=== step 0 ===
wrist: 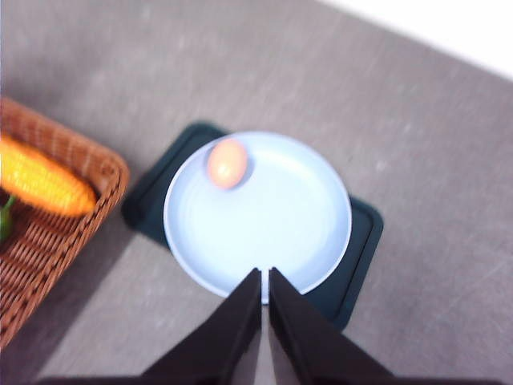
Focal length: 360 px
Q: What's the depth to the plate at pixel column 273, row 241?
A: 396 millimetres
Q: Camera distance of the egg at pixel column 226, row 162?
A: 395 millimetres
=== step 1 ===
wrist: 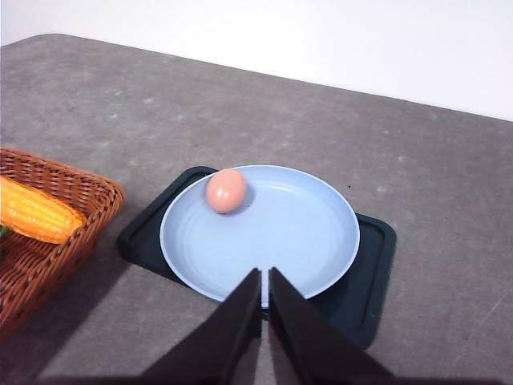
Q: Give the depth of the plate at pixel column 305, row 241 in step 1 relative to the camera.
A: 383 millimetres
